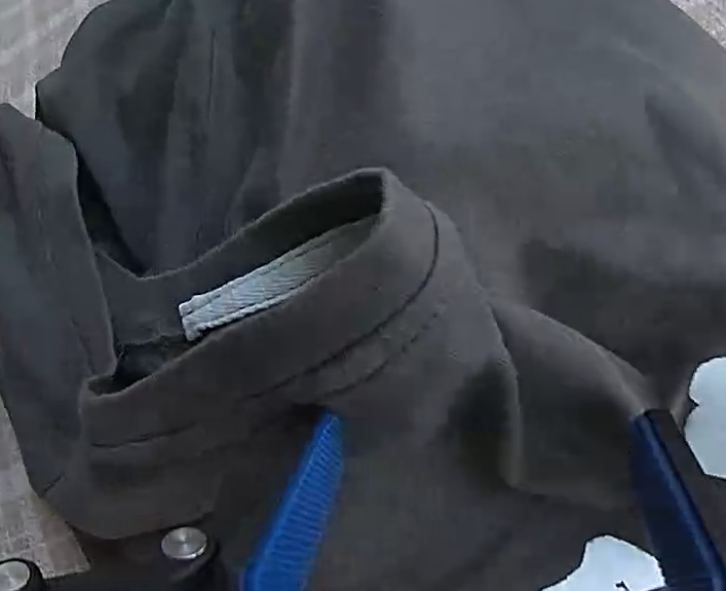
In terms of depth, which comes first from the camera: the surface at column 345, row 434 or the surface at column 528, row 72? The surface at column 345, row 434.
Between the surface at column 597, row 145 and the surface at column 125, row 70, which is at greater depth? The surface at column 125, row 70.
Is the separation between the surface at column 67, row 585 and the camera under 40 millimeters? No.
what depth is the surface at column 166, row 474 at About 132 millimeters.
